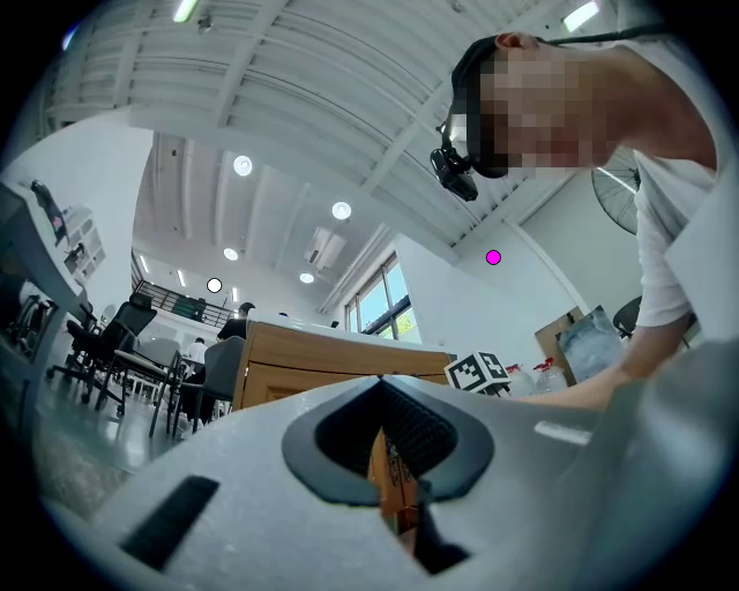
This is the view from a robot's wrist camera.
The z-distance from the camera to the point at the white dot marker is 528 centimeters.
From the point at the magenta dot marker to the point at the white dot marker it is 855 centimeters.
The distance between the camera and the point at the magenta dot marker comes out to 241 centimeters.
